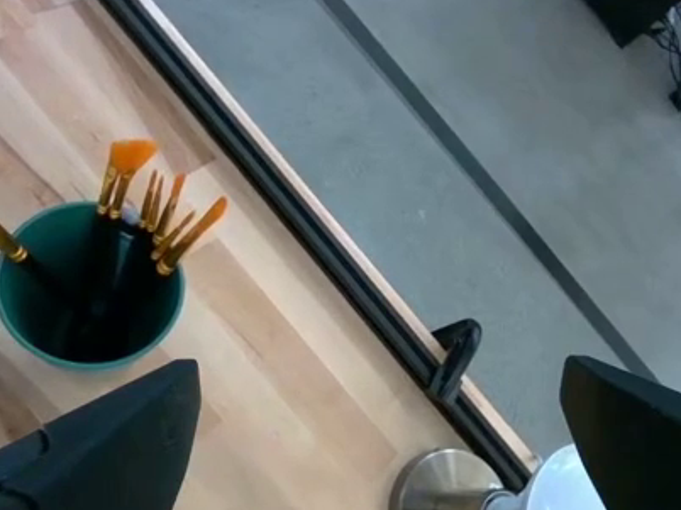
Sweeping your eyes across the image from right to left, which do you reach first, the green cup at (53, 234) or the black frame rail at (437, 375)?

the black frame rail

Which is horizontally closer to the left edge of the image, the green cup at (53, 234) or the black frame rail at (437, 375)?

the green cup

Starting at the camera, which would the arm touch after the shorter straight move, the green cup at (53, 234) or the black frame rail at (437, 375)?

the green cup

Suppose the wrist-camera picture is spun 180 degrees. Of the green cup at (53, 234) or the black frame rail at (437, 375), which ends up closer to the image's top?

the black frame rail

